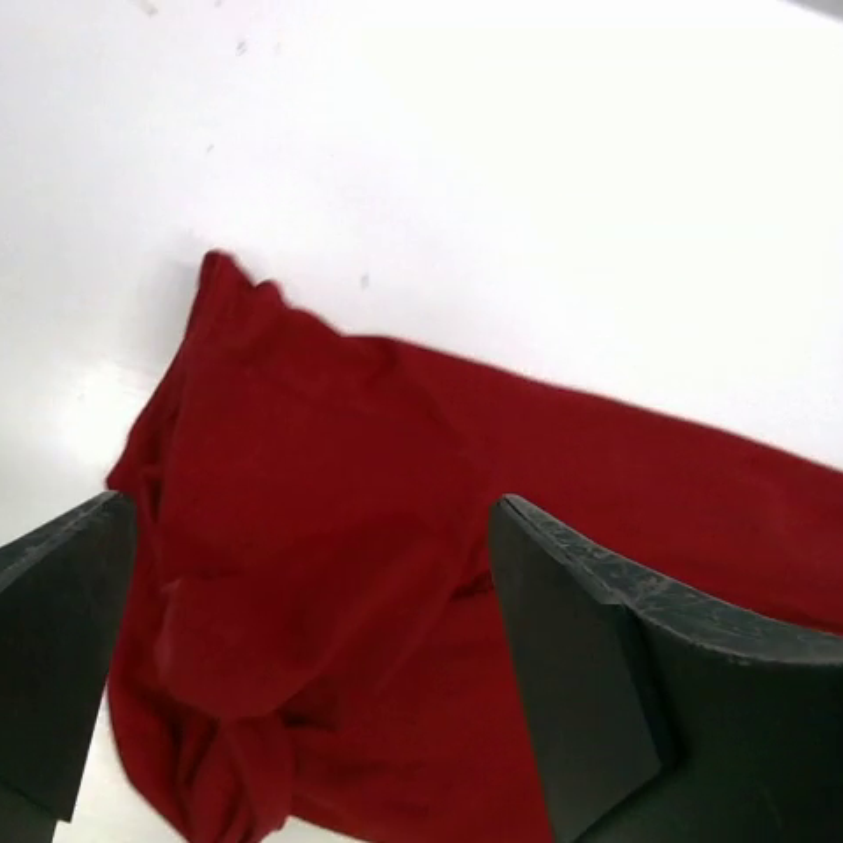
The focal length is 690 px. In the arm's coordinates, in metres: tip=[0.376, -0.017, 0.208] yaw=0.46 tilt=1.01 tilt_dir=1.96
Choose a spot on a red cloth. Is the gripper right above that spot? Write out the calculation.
Red cloth: at (260, 455)
Spot straight below the gripper: (285, 510)
Offset right in the picture ≈ -0.013 m
Offset up in the picture ≈ 0.026 m
Picture right, in the arm's axes = (cos(yaw), sin(yaw)) = (cos(0.46), sin(0.46)) = (0.896, 0.444)
Picture up, in the arm's axes = (-sin(yaw), cos(yaw)) = (-0.444, 0.896)
Move = offset right * picture right + offset up * picture up = -0.013 * (0.896, 0.444) + 0.026 * (-0.444, 0.896) = (-0.023, 0.018) m
New position = tip + move = (0.376, -0.017) + (-0.023, 0.018) = (0.353, 0.001) m
Distance to move = sqrt((-0.023)^2 + 0.018^2) = 0.029 m
Lined up (within 0.02 m)? 0.029 >= 0.02, so no
